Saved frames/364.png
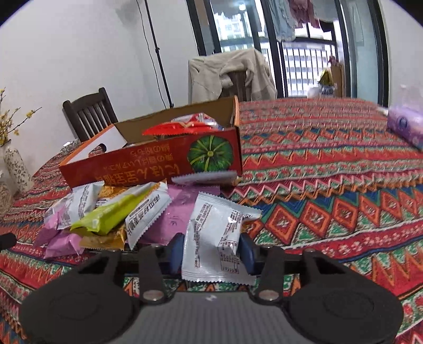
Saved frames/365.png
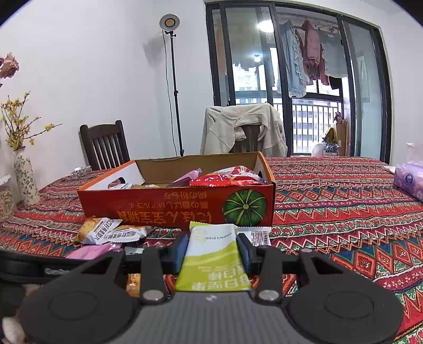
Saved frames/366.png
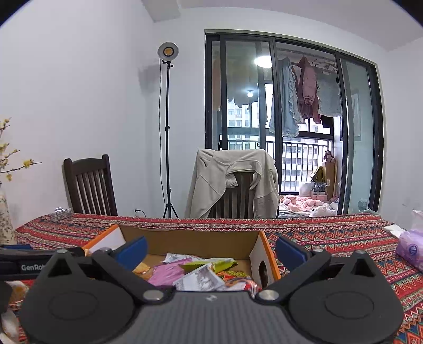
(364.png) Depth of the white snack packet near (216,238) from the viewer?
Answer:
12.6 cm
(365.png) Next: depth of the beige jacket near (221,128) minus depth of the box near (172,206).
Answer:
91.4 cm
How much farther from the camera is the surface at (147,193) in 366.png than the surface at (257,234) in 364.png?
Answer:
171.3 cm
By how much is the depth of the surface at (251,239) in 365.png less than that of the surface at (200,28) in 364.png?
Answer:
121.2 cm
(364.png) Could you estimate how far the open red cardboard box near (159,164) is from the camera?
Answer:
25.7 cm
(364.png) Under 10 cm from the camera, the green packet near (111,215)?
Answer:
No
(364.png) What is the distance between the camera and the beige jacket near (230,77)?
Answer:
102.8 cm
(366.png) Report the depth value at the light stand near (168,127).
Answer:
163.6 cm
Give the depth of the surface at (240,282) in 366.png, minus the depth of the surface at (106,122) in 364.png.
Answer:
-85.6 cm
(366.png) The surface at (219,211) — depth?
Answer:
120.4 cm
